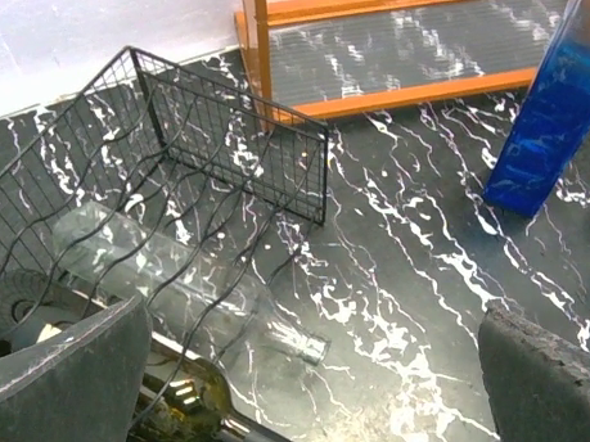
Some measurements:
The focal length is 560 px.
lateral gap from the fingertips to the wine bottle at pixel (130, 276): left: 15 cm
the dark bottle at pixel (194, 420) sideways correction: left: 9 cm
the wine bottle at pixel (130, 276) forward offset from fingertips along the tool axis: 19 cm
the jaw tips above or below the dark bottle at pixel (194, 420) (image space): above
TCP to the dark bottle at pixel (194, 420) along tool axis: 8 cm
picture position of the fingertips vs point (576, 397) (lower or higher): higher
